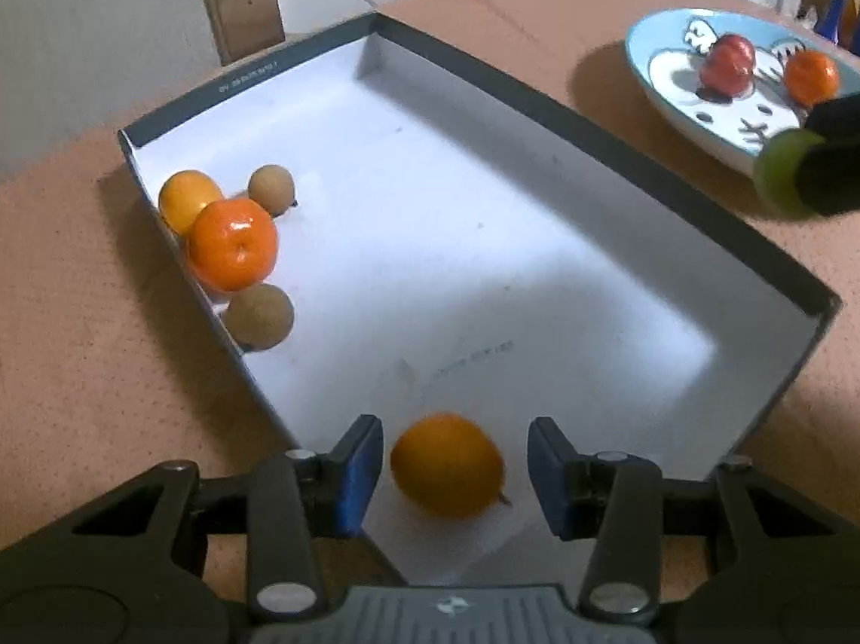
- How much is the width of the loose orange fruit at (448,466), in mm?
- 30 millimetres
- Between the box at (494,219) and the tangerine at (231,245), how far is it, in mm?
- 116 millimetres
